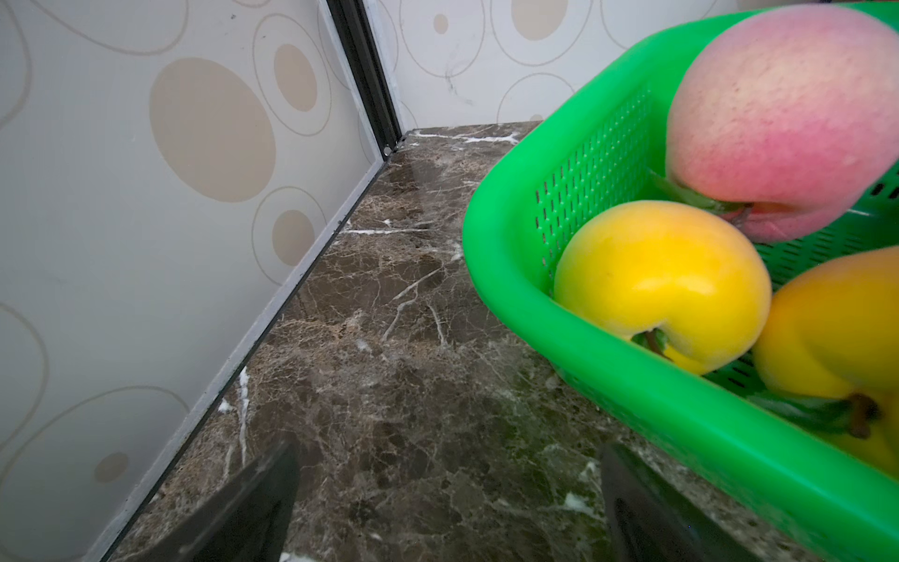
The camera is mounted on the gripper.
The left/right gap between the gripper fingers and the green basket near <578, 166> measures 2.9 inches right.
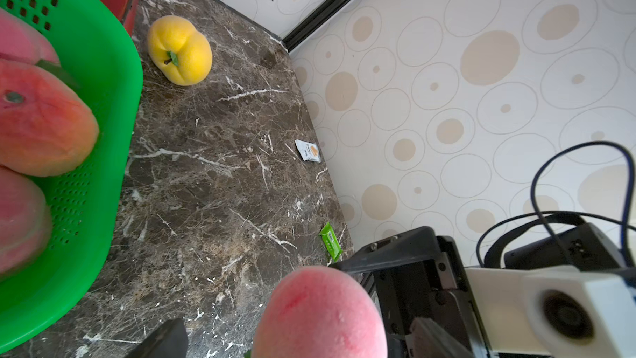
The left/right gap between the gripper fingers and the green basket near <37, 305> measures 5.9 inches left.
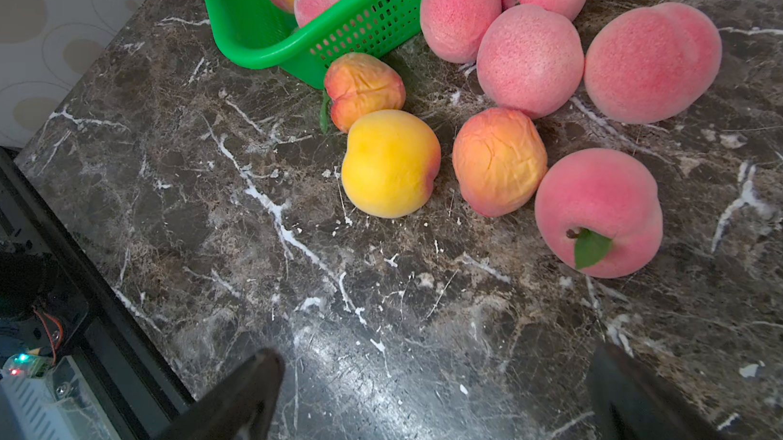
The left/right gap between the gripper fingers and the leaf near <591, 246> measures 3.4 inches right.
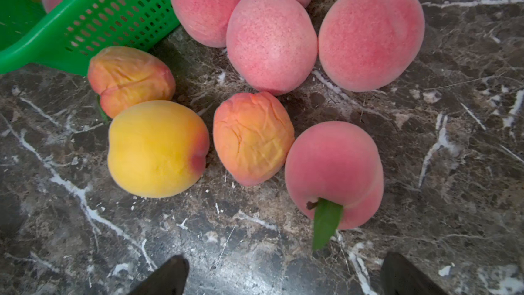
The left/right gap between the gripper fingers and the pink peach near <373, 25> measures 2.4 inches right.
